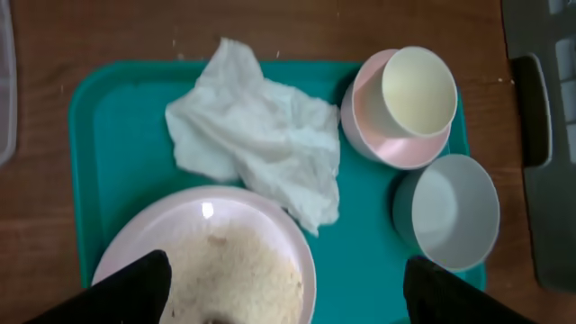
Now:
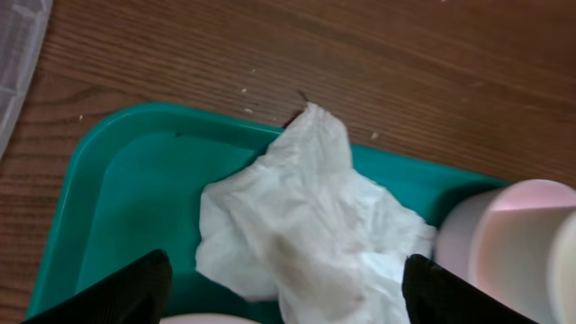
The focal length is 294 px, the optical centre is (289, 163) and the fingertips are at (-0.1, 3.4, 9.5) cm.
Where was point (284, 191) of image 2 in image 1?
[220, 99]
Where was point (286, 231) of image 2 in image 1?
[230, 124]
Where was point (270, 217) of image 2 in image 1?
[216, 117]
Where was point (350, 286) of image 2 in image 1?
[282, 149]
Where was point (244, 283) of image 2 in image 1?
[213, 167]
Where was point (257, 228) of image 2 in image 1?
[209, 124]
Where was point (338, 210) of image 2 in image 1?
[260, 102]
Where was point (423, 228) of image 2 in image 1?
[329, 108]
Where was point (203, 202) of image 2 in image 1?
[168, 118]
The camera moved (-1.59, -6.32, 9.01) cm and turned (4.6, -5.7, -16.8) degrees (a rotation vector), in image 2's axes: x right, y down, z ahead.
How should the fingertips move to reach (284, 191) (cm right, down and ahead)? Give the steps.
In image 1: (220, 99)
Lens distortion: small
Corrected for the turn = (220, 99) rotated by (-4.6, 5.7, 16.8) degrees = (268, 111)
Shift in y = 111 - 191 = -80 px
Pixels from centre = 111 - 163 = -52 px
Depth = (focal length · move down - pixels from centre · move ahead) / shift = (294 · (-6.32) - (-52) · 9.01) / (-80) = (-1858.08 - (-468.52)) / (-80) = -1389.56 / (-80) = 17.4 cm
Right of the camera = (x - centre x) · depth / focal length = (284 - 289) · 17.4 / 294 = -0.3 cm
Down from the camera = (y - centre y) · depth / focal length = (191 - 163) · 17.4 / 294 = 1.7 cm
Offset = (right, down, depth) - fingertips = (-0.3, 1.7, 17.4) - (-0.1, 3.4, 9.5) = (-0.2, -1.7, 7.9) cm
If I closed now, would that point be between the fingertips? no
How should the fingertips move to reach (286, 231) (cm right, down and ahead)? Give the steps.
In image 1: (230, 124)
Lens distortion: small
Corrected for the turn = (230, 124) rotated by (-4.6, 5.7, 16.8) degrees = (270, 137)
Shift in y = 137 - 231 = -94 px
Pixels from centre = 137 - 163 = -26 px
Depth = (focal length · move down - pixels from centre · move ahead) / shift = (294 · (-6.32) - (-26) · 9.01) / (-94) = (-1858.08 - (-234.26)) / (-94) = -1623.82 / (-94) = 17.3 cm
Right of the camera = (x - centre x) · depth / focal length = (286 - 289) · 17.3 / 294 = -0.2 cm
Down from the camera = (y - centre y) · depth / focal length = (231 - 163) · 17.3 / 294 = 4.0 cm
Offset = (right, down, depth) - fingertips = (-0.2, 4.0, 17.3) - (-0.1, 3.4, 9.5) = (-0.1, 0.6, 7.8) cm
If I closed now, would that point be between the fingertips? no
